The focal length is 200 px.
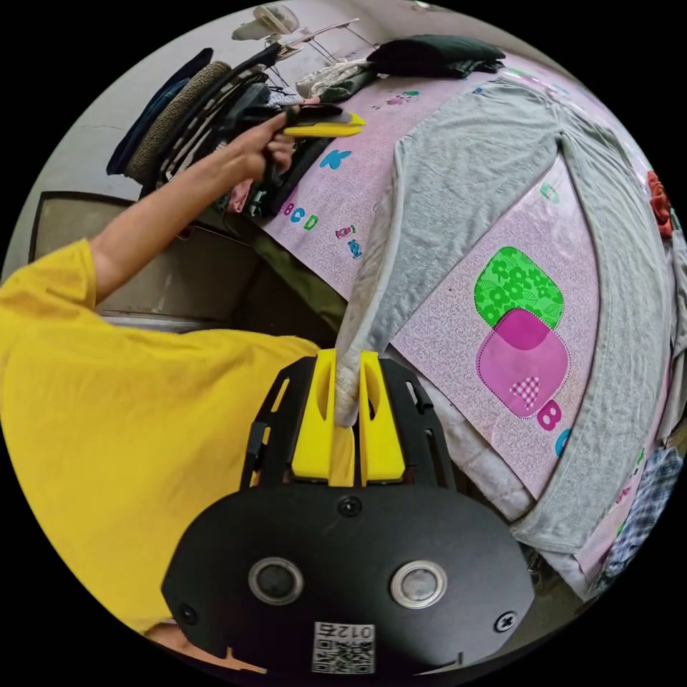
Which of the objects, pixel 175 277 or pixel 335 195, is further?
pixel 175 277

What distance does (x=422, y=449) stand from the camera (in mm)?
64

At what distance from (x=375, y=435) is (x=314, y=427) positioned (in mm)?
23

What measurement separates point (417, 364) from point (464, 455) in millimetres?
159

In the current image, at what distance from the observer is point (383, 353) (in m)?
0.304

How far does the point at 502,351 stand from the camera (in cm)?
22.7

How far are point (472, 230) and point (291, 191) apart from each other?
0.466 m

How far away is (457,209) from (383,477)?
1.212 feet

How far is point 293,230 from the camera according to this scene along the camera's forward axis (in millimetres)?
419

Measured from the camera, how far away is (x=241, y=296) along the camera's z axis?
5.589 ft

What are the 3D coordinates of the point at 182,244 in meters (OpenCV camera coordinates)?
(-1.058, -0.688, 0.941)

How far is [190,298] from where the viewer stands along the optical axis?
52.67 inches

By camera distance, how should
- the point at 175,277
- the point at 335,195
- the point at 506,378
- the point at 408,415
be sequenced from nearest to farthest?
the point at 408,415 → the point at 506,378 → the point at 335,195 → the point at 175,277

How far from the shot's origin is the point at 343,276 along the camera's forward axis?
355mm

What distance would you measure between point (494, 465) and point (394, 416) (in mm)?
286

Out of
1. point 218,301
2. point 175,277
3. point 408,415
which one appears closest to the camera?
point 408,415

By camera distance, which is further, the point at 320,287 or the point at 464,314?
the point at 320,287

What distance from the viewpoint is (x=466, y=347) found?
25.1cm

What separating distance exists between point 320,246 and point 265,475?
0.410 metres

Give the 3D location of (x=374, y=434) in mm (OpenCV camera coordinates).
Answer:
(11, 31, 71)

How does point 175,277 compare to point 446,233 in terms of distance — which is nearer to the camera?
point 446,233

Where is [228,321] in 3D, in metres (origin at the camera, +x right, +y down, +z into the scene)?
(-1.176, -0.290, 1.812)
